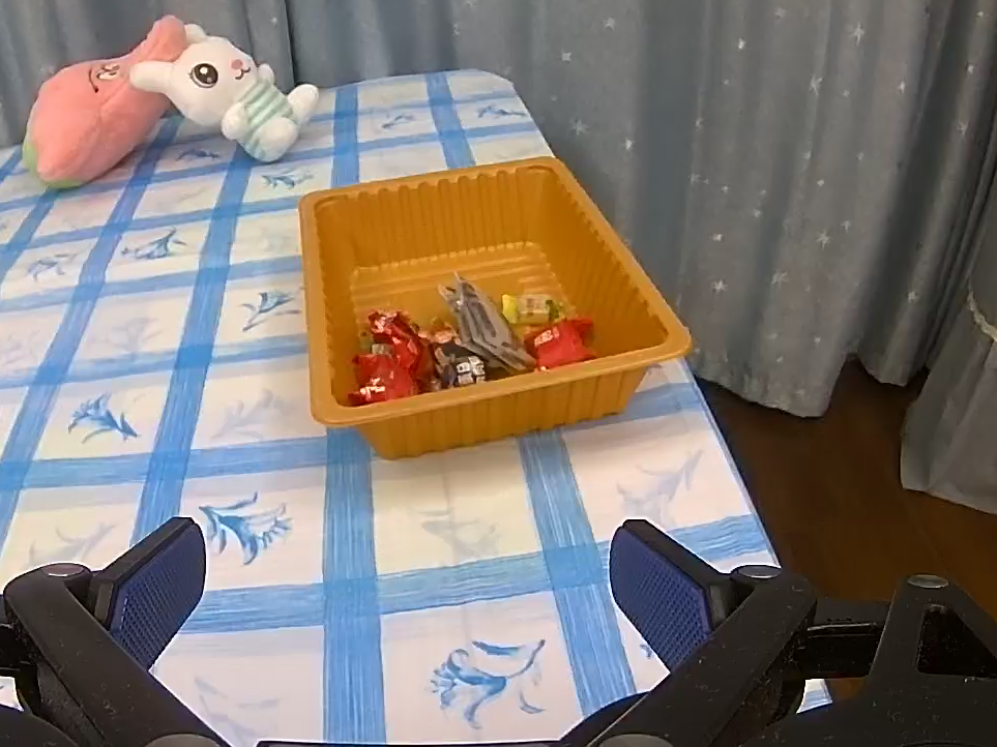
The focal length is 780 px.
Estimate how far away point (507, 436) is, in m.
0.462
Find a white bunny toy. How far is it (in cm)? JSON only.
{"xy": [216, 85], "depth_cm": 74.5}
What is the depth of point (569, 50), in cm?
102.0
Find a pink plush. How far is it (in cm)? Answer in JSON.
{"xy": [90, 117], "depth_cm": 76.2}
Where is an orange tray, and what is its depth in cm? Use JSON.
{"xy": [504, 225], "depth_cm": 62.2}
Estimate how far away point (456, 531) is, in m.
0.412
